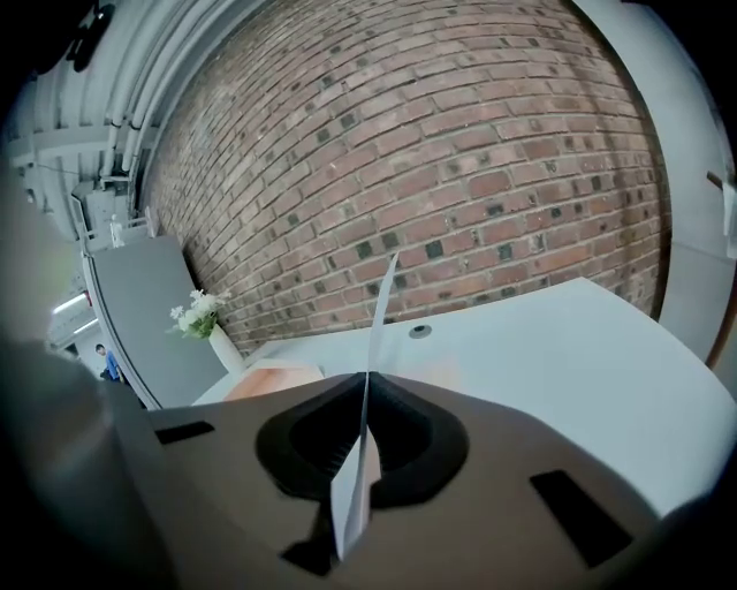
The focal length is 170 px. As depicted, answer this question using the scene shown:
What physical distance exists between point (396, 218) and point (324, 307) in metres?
0.373

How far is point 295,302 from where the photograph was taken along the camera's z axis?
24.55 inches

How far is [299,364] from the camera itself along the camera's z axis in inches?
14.51

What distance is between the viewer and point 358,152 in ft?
1.270

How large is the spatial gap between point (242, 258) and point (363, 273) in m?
0.541

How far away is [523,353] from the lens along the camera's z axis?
0.236m

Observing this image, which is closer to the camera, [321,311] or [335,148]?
[335,148]

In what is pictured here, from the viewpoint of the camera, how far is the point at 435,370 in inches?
11.50

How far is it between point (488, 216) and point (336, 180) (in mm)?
407

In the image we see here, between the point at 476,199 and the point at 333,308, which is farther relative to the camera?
the point at 333,308

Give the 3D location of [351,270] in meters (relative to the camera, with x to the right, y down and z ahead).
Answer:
(-0.052, -0.057, 0.513)

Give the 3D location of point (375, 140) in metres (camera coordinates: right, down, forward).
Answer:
(0.017, -0.382, 0.364)

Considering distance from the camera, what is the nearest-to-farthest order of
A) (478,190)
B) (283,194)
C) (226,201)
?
(478,190) → (283,194) → (226,201)

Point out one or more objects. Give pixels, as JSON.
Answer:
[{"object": "sheet", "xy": [378, 312]}]

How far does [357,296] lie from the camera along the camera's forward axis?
54.0 centimetres

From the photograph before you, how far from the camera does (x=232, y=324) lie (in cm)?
84.2

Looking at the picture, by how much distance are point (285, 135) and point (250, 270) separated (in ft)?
1.710

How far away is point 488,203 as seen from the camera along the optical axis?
348 millimetres
